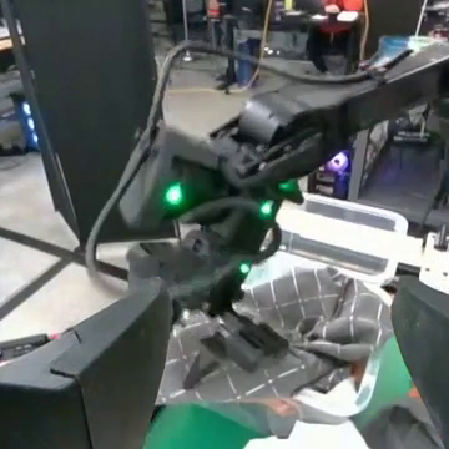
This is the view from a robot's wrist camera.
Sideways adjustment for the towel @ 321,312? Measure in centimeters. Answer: 9.1 cm right
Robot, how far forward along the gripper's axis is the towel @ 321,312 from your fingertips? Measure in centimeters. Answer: 36.7 cm
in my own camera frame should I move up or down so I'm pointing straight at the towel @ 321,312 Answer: down
